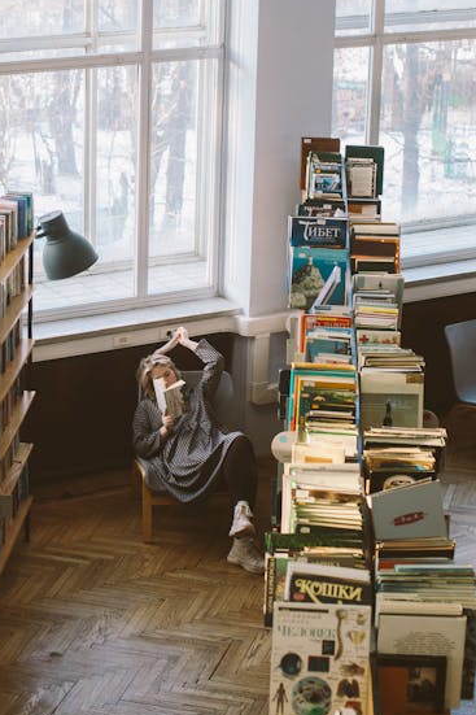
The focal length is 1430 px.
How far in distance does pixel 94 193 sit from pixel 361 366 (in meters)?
2.60

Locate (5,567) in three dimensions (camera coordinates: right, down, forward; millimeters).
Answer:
(-1239, 1122, 7666)

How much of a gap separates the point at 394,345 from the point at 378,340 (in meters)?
0.09

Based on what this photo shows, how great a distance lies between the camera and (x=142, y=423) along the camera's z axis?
819 centimetres

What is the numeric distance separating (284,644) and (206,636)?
8.11ft

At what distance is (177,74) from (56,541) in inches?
114

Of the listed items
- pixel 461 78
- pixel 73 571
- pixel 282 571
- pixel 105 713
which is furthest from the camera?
pixel 461 78

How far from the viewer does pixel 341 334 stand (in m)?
7.04

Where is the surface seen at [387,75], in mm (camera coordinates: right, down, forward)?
(993, -1873, 9538)

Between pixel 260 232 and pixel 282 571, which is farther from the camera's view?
pixel 260 232

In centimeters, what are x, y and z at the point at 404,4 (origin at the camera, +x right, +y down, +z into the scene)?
(109, -233, 945)

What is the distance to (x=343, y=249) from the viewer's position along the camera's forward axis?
25.4ft

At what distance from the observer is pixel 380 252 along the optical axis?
783cm

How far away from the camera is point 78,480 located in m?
8.76

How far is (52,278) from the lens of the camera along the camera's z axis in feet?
25.9

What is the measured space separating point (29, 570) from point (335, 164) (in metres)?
2.89

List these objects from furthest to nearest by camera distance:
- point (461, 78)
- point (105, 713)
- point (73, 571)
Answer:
point (461, 78) > point (73, 571) > point (105, 713)

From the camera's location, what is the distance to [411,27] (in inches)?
375

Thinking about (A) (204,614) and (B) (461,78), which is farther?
(B) (461,78)

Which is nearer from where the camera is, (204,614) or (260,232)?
(204,614)

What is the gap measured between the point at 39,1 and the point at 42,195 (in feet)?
3.60

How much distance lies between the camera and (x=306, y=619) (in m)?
4.61

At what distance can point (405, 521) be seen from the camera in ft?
17.6
